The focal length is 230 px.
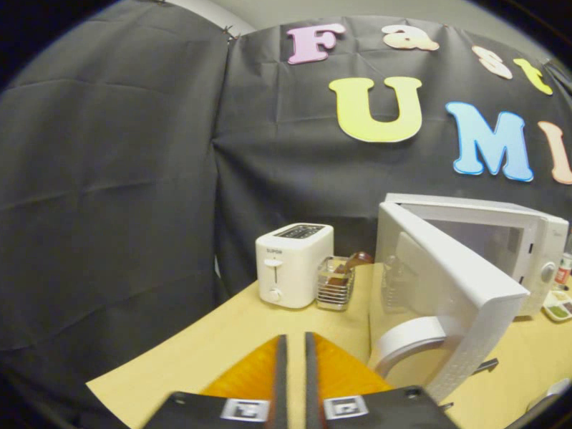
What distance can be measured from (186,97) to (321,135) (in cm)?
56.7

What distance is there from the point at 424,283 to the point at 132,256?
73.1cm

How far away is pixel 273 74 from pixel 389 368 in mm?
1118

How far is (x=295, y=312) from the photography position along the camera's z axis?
483 mm

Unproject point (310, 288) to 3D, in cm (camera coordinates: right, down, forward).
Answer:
(5.6, 19.4, 49.8)

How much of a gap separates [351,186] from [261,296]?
19.85 inches

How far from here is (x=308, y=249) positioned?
48.1 centimetres

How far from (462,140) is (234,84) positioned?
989 millimetres

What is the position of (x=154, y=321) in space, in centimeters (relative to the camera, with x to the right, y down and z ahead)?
(-45.8, 40.6, 61.2)

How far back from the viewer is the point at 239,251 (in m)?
1.009

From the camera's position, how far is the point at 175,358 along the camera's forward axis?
12.07 inches

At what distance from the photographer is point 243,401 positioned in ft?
0.198

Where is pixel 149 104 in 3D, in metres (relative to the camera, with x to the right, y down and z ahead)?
(-0.472, -0.446, 0.607)

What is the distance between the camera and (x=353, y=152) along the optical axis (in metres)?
0.746

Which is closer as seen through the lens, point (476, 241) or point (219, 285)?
point (476, 241)

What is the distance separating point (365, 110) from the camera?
72.3 centimetres

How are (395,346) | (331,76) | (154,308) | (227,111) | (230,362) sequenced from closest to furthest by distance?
(395,346) → (230,362) → (154,308) → (331,76) → (227,111)

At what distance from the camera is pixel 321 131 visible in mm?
778

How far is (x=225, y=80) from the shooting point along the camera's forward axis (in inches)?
35.83

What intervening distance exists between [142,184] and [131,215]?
0.119 m

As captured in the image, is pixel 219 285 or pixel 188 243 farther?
pixel 219 285

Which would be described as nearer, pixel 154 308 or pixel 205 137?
pixel 154 308

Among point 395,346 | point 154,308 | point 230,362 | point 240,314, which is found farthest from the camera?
point 154,308
